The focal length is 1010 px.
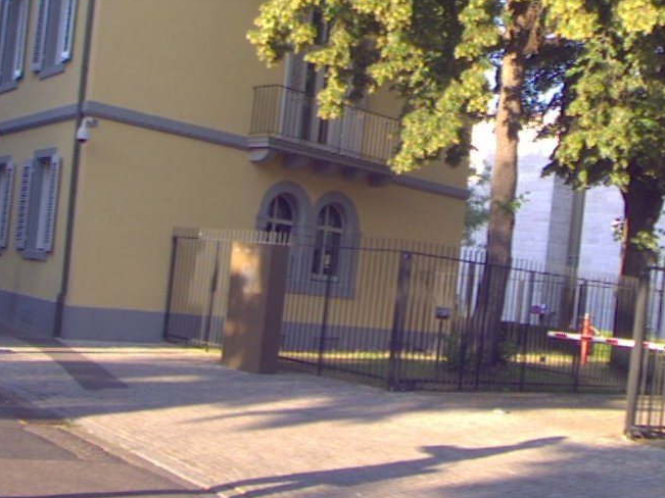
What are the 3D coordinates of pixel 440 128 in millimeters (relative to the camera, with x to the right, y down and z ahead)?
(1847, -1987, 17361)

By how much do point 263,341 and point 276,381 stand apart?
0.75 meters

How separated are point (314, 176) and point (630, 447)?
1185cm

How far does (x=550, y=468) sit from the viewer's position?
9527mm

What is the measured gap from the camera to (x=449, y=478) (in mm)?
8716

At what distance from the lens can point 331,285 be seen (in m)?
22.3

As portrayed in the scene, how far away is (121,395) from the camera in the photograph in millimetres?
12349

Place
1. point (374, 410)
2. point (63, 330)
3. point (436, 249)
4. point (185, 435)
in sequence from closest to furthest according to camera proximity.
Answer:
point (185, 435)
point (374, 410)
point (63, 330)
point (436, 249)

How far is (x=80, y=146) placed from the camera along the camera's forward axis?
18.3 metres

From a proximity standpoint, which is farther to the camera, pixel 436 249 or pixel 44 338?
pixel 436 249

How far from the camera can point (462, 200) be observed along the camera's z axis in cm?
2536

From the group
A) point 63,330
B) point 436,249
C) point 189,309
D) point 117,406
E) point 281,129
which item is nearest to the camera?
point 117,406

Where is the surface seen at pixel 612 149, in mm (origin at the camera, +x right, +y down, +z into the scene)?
(5442, -1869, 19637)

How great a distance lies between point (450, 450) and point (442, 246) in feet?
49.3

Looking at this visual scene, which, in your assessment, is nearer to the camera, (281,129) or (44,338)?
(44,338)

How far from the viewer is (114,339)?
1856 centimetres

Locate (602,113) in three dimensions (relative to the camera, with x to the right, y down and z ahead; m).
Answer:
(4.82, -2.33, 18.10)

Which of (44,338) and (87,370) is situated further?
(44,338)

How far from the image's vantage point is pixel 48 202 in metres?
20.6

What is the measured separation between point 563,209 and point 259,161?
45.5 m

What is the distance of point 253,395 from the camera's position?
13172 mm

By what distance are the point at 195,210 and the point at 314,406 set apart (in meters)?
7.90

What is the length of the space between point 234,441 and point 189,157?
34.5 ft
